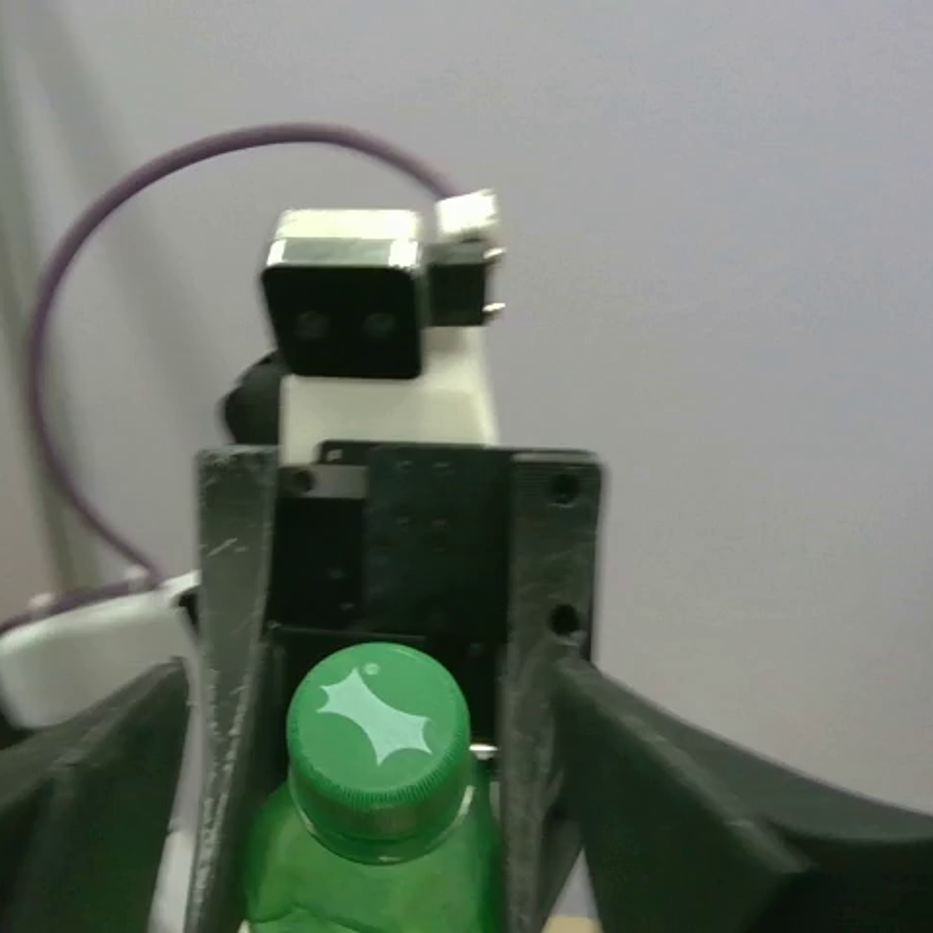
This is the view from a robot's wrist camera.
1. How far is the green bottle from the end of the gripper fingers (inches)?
1.0 inches.
